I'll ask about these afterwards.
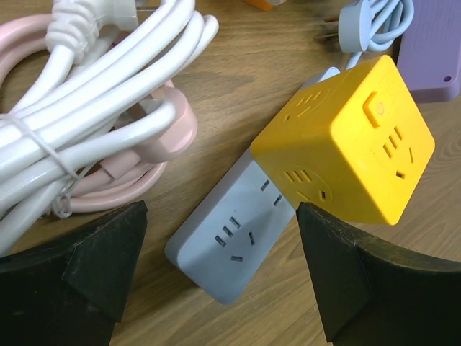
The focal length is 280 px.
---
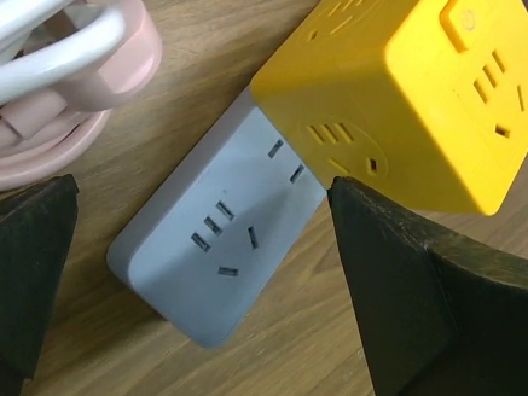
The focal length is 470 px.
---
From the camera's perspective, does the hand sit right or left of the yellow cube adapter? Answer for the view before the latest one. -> left
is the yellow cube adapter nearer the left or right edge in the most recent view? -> right
